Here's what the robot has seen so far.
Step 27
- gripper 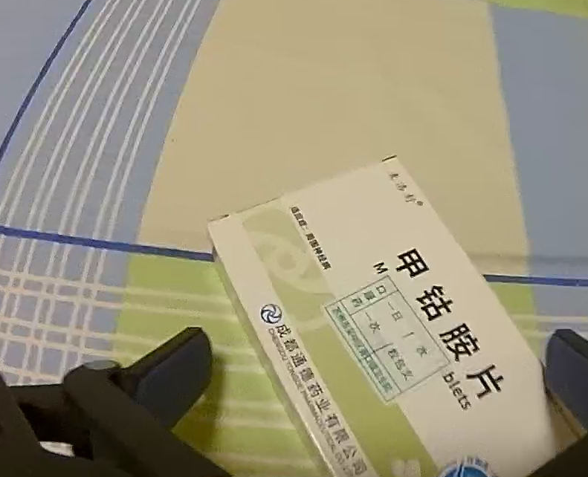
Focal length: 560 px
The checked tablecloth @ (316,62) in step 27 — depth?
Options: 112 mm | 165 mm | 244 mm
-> 244 mm
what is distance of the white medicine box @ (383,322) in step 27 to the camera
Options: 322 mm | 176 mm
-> 176 mm
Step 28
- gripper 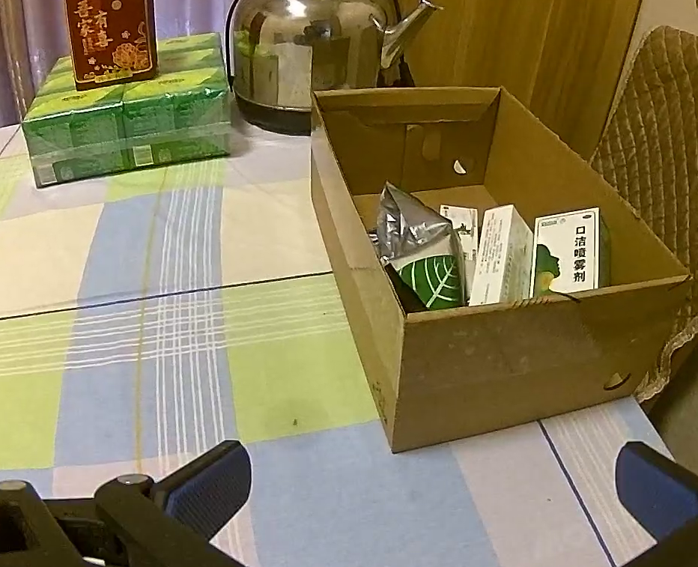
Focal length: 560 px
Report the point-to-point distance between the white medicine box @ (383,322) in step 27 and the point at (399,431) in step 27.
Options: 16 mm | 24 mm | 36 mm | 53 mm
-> 36 mm
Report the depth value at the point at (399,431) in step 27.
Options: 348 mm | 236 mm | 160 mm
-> 160 mm
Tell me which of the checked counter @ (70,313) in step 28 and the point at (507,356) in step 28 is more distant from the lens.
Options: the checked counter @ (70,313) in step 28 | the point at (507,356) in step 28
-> the checked counter @ (70,313) in step 28
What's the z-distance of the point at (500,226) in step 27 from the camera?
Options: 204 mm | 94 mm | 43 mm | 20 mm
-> 204 mm
